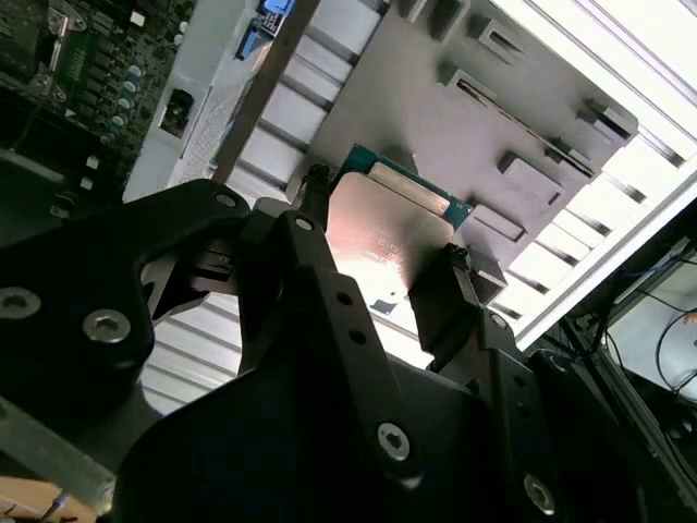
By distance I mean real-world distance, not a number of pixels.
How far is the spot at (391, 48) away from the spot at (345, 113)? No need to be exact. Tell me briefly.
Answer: approx 2 in
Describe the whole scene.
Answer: A robot gripper holds a flat, square metal-topped component over a brightly lit work area. Beyond it is a plate with raised blocks on a slatted surface, with a circuit board in one corner and cables off to the other side.
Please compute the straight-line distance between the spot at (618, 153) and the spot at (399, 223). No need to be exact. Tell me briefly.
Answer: Around 12 in.
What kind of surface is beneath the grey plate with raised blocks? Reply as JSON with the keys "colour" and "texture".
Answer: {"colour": "white", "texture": "ridged or slatted"}
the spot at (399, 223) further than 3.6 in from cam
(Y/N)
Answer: Y
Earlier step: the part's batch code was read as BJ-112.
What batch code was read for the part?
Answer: The batch code was BJ-112.
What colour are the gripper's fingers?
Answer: The gripper's fingers are black.
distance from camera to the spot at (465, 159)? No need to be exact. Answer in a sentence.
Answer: That's 14 in.
